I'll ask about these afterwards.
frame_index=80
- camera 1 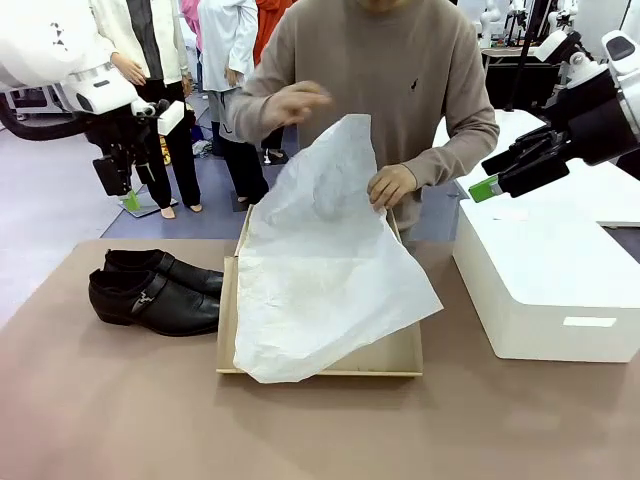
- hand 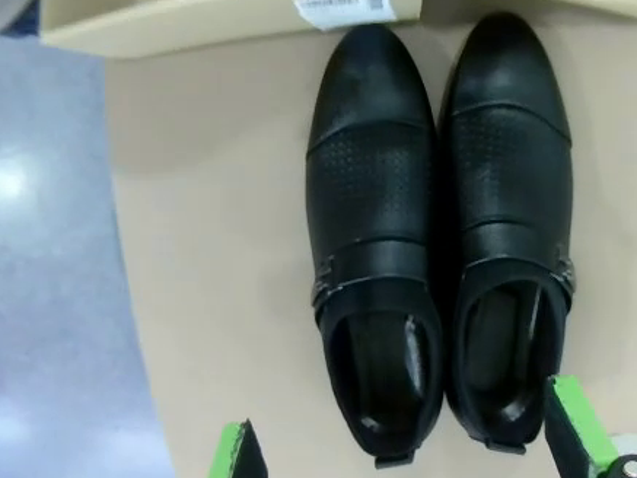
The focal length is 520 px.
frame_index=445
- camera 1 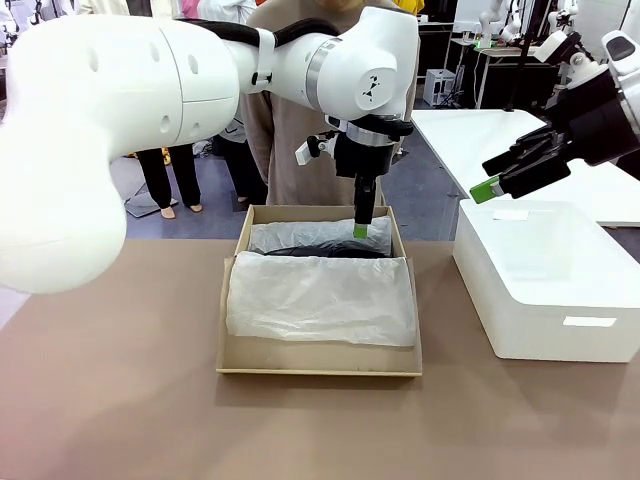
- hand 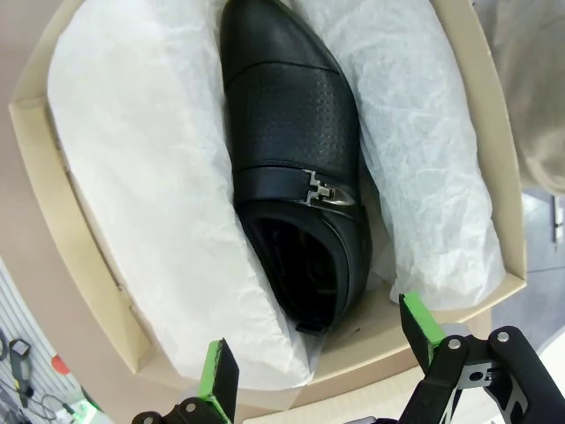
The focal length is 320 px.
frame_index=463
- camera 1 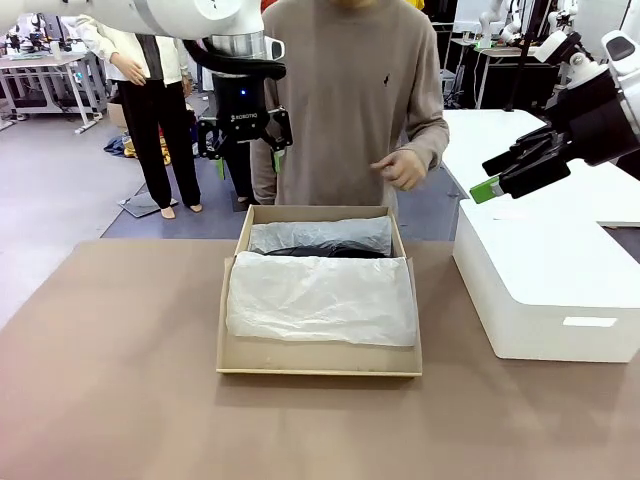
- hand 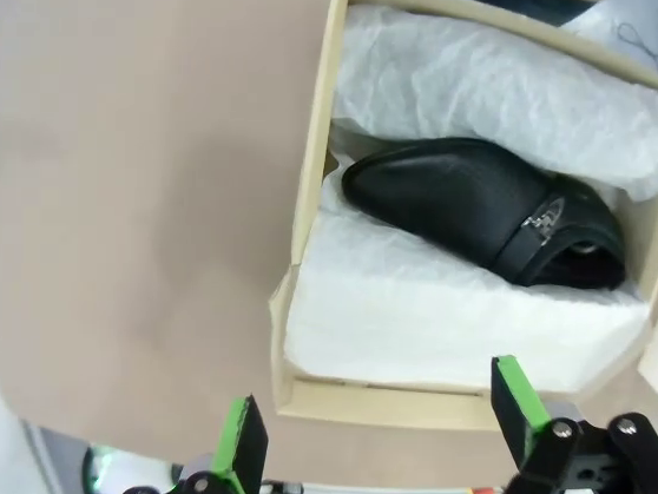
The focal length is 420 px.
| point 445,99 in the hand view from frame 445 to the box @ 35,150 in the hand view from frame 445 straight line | 37.1 centimetres |
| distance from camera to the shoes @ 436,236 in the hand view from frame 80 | 29.9 centimetres |
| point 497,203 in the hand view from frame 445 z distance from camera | 22.8 centimetres |
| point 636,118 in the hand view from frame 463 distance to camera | 26.8 centimetres |
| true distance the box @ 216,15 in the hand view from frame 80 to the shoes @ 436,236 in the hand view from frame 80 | 18.0 centimetres |
